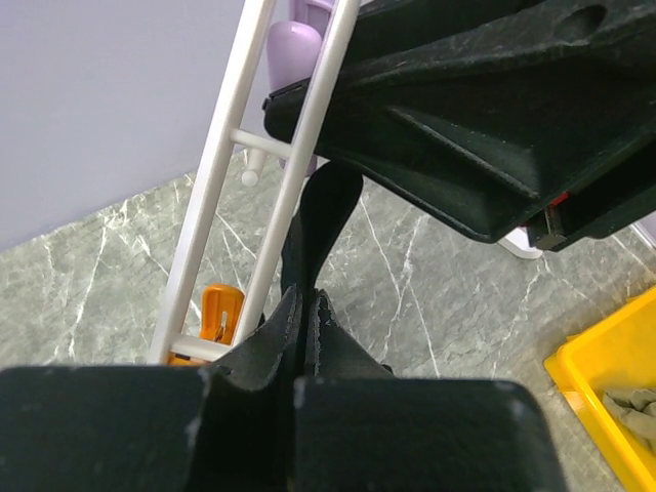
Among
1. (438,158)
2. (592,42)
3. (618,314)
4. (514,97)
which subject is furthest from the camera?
(618,314)

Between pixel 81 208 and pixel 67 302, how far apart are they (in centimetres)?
12.1

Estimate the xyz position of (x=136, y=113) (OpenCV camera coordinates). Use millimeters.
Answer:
(-211, -150, 442)

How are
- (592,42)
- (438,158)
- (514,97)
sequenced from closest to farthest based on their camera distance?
(592,42), (514,97), (438,158)

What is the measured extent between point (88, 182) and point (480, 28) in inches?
20.09

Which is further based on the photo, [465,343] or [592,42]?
[465,343]

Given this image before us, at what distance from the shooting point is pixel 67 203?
0.489 m

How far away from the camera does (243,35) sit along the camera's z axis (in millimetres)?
97

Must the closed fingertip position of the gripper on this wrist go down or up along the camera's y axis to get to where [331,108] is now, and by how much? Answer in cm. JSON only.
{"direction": "up", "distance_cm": 5.6}

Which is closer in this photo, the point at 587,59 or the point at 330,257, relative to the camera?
the point at 587,59

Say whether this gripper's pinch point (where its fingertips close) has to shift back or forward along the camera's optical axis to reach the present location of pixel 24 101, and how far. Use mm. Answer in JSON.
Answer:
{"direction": "forward", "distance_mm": 217}

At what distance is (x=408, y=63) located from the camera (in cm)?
9.5

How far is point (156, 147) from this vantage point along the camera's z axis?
49.7 cm

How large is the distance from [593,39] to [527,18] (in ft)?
0.053

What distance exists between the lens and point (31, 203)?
0.460m

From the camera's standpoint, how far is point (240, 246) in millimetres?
535

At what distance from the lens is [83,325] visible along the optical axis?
0.470 metres

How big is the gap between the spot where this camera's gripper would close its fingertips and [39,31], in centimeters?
35.1

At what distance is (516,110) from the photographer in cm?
9.9

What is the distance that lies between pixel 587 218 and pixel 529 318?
0.504m

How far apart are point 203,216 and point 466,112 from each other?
0.241ft

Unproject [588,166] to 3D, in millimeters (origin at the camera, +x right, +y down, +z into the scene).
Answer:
(63, -20, 95)

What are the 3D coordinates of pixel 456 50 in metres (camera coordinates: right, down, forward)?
(0.029, -0.045, 0.090)

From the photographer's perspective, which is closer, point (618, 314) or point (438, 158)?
point (438, 158)

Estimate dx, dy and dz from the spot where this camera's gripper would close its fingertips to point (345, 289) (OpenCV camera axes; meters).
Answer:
(0.032, 0.037, 0.385)

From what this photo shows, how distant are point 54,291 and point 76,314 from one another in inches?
1.59

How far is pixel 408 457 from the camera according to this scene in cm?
2.9
